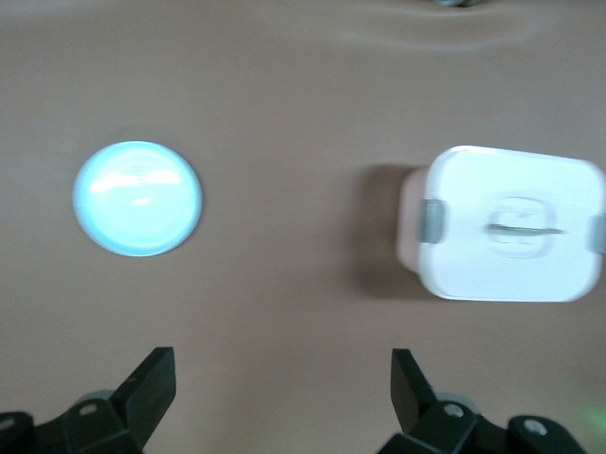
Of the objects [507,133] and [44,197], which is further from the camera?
[507,133]

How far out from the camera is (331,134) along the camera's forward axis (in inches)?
26.04

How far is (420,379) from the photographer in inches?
4.90

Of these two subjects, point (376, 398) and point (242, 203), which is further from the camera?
point (376, 398)

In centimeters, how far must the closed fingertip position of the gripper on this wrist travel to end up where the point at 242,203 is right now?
49.8

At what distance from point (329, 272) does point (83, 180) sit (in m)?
0.44

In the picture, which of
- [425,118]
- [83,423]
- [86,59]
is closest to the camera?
[83,423]

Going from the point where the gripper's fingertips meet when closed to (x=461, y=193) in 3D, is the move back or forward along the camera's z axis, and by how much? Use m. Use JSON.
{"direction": "forward", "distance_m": 0.388}

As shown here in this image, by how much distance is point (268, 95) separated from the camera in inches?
24.93

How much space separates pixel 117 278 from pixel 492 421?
808mm

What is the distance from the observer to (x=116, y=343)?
0.62m

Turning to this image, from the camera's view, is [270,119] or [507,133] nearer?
[270,119]

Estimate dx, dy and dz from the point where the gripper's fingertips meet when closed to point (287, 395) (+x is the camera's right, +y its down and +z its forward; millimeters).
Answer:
(-25, 246, 520)

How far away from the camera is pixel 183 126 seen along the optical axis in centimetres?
61.0

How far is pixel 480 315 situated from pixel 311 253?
15.18 inches

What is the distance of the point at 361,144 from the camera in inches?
26.53

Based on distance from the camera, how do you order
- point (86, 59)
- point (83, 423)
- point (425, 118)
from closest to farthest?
point (83, 423), point (86, 59), point (425, 118)

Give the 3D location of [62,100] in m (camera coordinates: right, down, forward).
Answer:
(-0.381, -0.205, 0.571)

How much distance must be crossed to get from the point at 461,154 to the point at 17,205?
688 mm

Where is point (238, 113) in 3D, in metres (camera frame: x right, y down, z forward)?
(-0.116, -0.202, 0.626)

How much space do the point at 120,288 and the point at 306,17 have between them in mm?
563

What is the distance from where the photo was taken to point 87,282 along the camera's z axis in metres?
0.60

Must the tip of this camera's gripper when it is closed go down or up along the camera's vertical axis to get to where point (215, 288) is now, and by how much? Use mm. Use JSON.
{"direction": "down", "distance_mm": 39}

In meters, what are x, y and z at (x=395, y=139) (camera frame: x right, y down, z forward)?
(0.167, -0.172, 0.687)

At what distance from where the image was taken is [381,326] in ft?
2.33

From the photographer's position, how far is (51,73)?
0.56 metres

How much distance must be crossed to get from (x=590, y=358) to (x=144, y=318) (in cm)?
95.2
